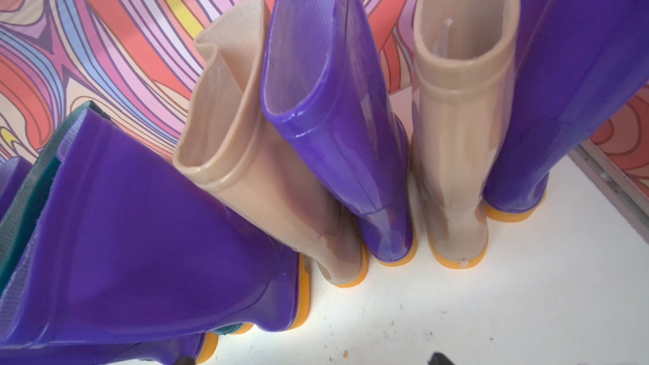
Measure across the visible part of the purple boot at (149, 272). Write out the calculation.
Actual span ~ 24.4 cm
Opposite edges: (36, 227), (289, 328)
Span in pixels = sqrt((289 - 36)**2 + (328 - 227)**2) = 272 px
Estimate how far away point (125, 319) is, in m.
0.178
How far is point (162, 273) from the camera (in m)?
0.200
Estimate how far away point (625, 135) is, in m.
0.320
